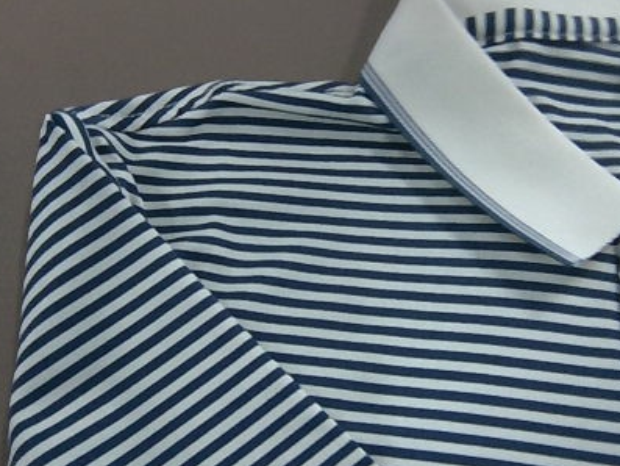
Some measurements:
The spot at column 83, row 172 vs the spot at column 178, row 429: is the first one farther from the camera? Return JSON.
Answer:
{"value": true}
The spot at column 374, row 194 vs the spot at column 614, row 443: is the first one farther from the camera? Return JSON.
Answer:
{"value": true}
What's the length of the vector from the spot at column 566, row 188 to the spot at column 374, row 194? Give it in inches. Return JSON.
Answer:
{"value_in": 2.4}
how far away is the spot at column 399, row 407 from the camera in this shot
Give it in inches. Return JSON.
Answer:
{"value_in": 8.5}
Give the depth of the spot at column 533, row 427 relative to the camera. Give it in inches. Return JSON.
Answer:
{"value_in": 8.4}
Give me the range from the camera to the spot at column 566, row 188. Give it in inches. Return JSON.
Answer:
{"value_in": 9.5}
